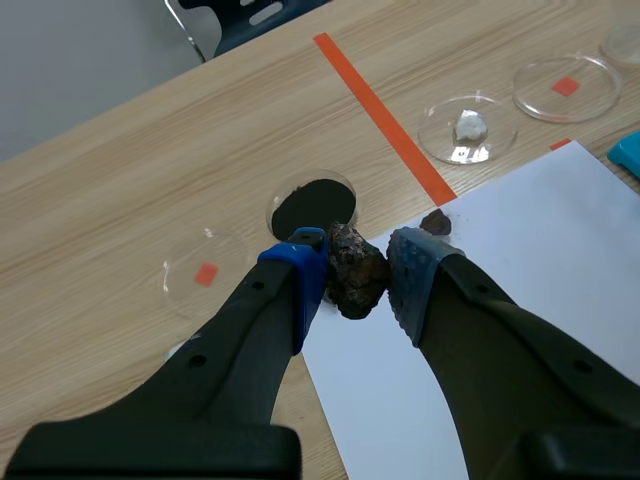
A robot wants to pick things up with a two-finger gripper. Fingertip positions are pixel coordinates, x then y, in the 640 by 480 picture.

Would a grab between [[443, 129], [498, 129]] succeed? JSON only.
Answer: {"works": true}

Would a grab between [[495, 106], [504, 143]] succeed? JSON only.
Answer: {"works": false, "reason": "misses"}

